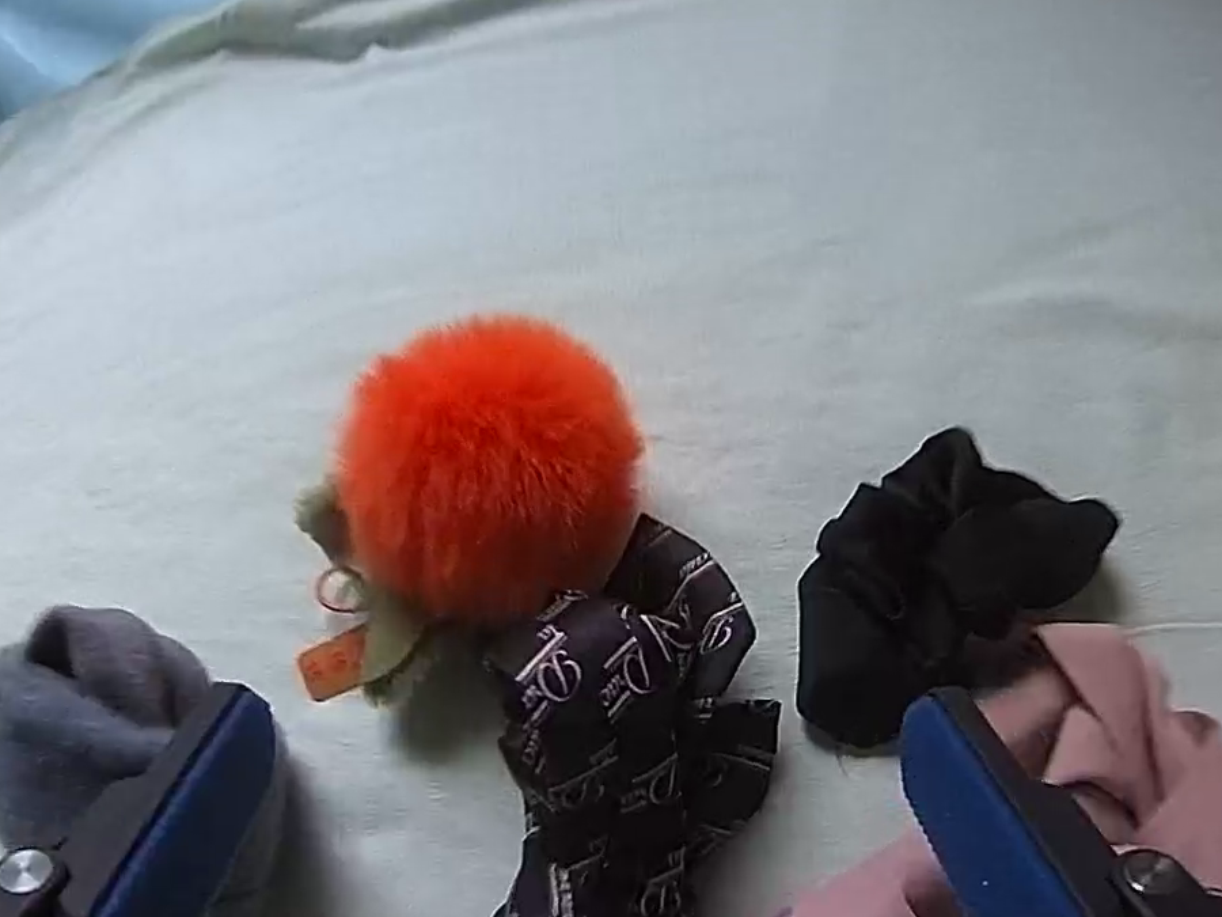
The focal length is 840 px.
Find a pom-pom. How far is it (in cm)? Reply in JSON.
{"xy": [485, 481], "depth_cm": 16.6}
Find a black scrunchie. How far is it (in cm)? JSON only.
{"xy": [937, 556], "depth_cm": 15.9}
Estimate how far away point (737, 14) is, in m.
0.316
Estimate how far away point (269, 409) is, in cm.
26.1
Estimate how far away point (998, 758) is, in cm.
8.9
